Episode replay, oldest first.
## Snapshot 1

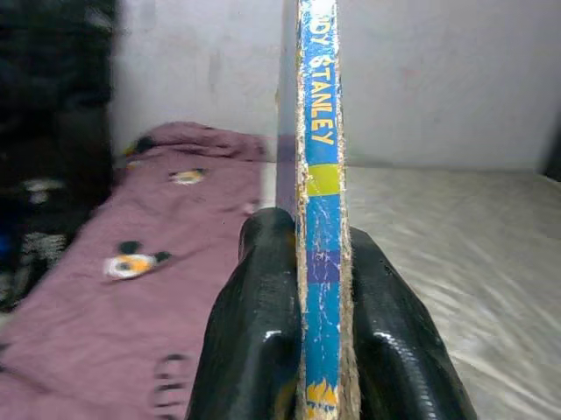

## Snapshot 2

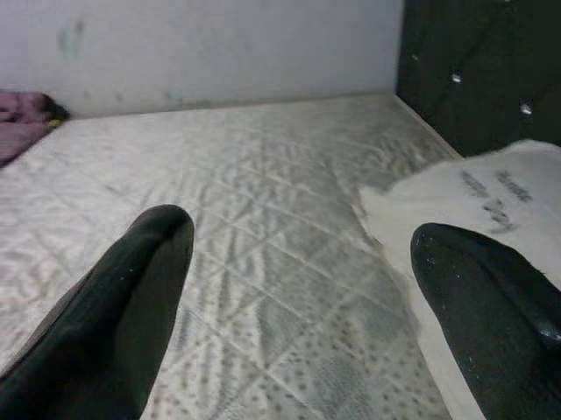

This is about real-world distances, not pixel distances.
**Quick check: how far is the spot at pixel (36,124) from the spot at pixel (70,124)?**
around 112 millimeters

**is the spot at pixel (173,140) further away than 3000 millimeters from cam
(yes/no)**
no

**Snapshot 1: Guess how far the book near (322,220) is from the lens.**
around 65 millimeters

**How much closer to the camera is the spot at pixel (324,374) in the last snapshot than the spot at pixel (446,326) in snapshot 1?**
205 millimeters

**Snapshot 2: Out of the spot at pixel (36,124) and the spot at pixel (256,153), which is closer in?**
the spot at pixel (256,153)

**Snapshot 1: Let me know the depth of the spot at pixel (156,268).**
around 753 millimeters

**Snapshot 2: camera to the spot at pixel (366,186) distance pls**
around 832 millimeters

